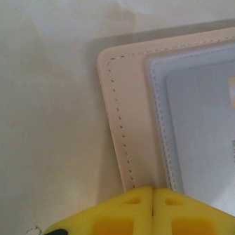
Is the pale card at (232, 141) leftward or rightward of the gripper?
Right
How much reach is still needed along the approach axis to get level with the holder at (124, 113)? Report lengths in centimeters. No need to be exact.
1 cm
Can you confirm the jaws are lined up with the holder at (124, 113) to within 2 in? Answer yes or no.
Yes
